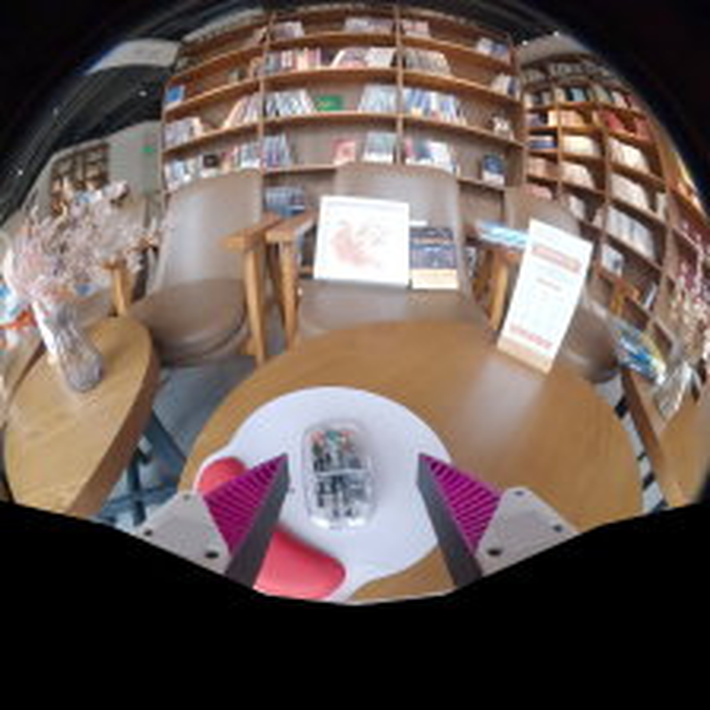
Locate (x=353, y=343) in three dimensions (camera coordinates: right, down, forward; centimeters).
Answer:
(-0.3, -1.5, 42.5)

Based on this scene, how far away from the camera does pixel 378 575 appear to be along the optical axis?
16.8cm

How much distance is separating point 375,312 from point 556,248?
1.564 ft

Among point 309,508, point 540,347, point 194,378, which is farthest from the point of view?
point 194,378

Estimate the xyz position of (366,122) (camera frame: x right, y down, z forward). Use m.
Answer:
(0.074, -1.591, 1.392)

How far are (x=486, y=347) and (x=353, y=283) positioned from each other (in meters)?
0.526

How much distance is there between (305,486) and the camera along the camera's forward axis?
0.218 metres

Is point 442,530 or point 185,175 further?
point 185,175

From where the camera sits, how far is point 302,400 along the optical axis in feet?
1.066

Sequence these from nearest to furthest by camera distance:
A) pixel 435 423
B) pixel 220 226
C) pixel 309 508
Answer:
pixel 309 508, pixel 435 423, pixel 220 226

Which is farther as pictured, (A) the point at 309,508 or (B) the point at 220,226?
(B) the point at 220,226

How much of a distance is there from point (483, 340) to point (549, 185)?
10.937ft

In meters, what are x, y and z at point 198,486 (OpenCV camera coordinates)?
(-0.147, 0.124, 0.207)

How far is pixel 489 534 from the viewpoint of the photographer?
0.071m

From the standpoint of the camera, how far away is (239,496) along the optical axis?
0.102 metres

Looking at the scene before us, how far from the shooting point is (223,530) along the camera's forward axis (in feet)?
0.250

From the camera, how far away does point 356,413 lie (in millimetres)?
312

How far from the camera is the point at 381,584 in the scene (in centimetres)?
16.2

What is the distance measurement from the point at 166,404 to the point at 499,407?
49.08 inches

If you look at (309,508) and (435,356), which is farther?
(435,356)

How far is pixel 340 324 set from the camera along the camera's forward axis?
0.654 meters

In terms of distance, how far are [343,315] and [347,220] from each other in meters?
0.369

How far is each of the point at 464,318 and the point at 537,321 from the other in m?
0.331
